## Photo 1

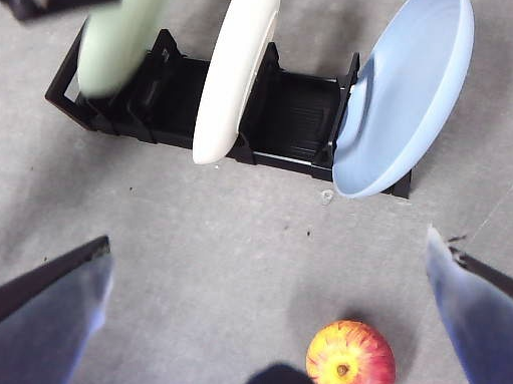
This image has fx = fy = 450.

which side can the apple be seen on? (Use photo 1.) right
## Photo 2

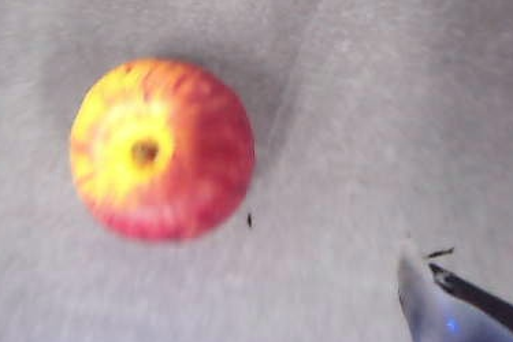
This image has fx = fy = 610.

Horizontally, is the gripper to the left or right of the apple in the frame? right
